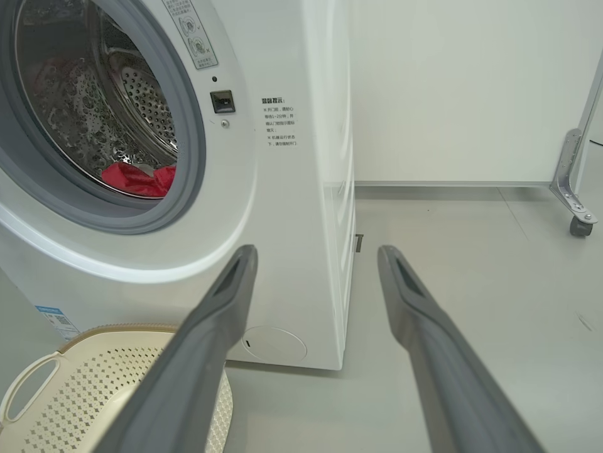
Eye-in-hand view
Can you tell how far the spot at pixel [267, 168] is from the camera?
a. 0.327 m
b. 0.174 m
a
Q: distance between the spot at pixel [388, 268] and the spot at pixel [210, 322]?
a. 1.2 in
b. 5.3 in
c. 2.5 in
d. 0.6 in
c
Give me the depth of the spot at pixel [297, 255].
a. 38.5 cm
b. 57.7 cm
a
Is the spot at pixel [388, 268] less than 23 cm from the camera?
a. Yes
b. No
a
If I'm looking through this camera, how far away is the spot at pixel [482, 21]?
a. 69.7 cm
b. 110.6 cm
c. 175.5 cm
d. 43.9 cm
a
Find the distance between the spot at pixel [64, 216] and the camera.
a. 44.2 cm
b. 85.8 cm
a
